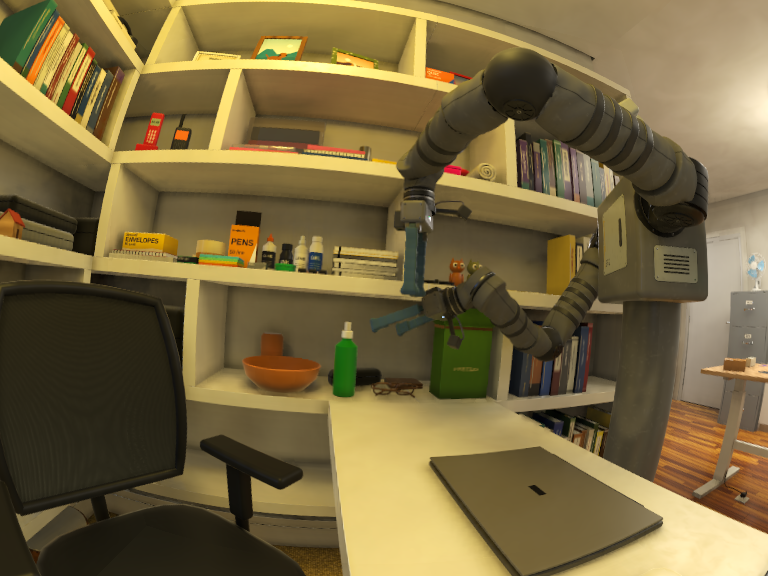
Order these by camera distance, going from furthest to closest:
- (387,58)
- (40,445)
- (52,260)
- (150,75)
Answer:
(387,58)
(150,75)
(52,260)
(40,445)

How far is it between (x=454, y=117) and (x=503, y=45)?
981 millimetres

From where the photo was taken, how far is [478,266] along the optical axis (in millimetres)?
1114

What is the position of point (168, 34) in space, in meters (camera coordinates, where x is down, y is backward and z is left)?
(-0.876, -0.828, 0.745)

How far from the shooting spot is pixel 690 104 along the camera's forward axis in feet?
5.000

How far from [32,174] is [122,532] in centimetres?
103.2

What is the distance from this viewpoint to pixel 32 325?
0.414m

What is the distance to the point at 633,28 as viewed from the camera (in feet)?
3.726

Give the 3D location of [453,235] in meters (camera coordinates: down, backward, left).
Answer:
(-0.194, -1.271, -0.257)

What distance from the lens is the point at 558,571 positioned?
23.2 centimetres

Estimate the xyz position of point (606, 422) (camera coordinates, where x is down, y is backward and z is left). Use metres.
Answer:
(0.520, -1.102, -0.861)

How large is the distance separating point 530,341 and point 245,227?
2.786 ft

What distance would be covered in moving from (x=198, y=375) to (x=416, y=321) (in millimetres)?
606

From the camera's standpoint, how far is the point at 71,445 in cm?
44.6

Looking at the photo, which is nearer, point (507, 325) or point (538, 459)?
point (538, 459)

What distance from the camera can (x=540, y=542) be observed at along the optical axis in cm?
27.3

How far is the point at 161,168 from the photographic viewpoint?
0.864 meters

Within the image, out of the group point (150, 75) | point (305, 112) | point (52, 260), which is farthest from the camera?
point (305, 112)

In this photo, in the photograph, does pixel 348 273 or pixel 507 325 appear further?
pixel 348 273

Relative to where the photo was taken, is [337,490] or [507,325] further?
[507,325]

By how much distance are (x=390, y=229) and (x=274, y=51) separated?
757 millimetres

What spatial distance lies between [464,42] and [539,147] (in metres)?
0.504

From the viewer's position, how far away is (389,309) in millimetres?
1217
